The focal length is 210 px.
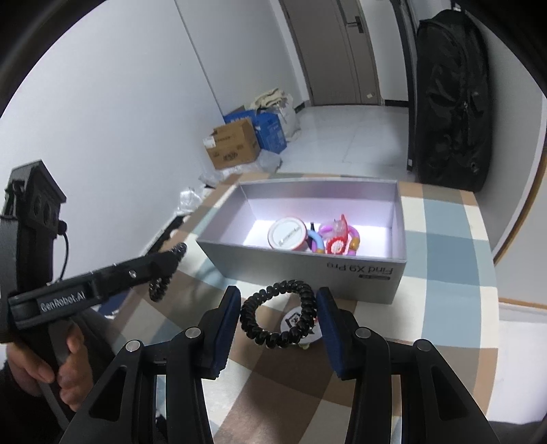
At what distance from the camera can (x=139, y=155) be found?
0.809 meters

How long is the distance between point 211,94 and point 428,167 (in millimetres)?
1288

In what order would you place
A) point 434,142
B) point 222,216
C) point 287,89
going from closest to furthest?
point 222,216 < point 434,142 < point 287,89

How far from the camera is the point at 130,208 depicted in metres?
0.830

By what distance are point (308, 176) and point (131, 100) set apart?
3.278ft

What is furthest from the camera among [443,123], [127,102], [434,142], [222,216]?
[127,102]

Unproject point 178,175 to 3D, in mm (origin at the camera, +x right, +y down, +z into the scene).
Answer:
(-558, -343, 1036)

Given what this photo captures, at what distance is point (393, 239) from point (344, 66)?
2387 millimetres

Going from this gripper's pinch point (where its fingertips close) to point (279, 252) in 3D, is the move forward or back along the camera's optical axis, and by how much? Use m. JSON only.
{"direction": "forward", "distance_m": 0.025}

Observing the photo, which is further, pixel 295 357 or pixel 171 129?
pixel 171 129

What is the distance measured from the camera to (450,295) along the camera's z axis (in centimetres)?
14.1

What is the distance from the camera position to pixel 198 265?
256 millimetres

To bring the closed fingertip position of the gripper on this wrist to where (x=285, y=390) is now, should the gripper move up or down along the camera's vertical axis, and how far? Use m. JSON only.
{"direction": "down", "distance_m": 0.084}

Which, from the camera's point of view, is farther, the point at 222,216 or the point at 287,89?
the point at 287,89

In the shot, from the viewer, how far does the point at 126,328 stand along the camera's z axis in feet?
0.685

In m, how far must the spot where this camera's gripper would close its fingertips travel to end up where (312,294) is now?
0.020

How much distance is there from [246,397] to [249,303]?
8.9 cm

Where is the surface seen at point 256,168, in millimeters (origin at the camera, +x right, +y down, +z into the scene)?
(-125, -371, 1097)

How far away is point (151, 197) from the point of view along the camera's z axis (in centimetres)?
92.8

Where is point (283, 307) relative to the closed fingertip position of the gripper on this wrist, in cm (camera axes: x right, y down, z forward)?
(0.2, 2.9, 6.0)

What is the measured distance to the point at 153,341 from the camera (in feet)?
0.624

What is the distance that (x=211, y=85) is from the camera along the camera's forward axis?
1.043 meters

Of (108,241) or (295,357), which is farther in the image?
(108,241)

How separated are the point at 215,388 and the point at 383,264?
0.170m

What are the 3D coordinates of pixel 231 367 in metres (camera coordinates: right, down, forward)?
(-0.042, 0.115, 0.157)

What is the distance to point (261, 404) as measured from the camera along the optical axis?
12.8 cm

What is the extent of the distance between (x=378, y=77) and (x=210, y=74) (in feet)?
5.551
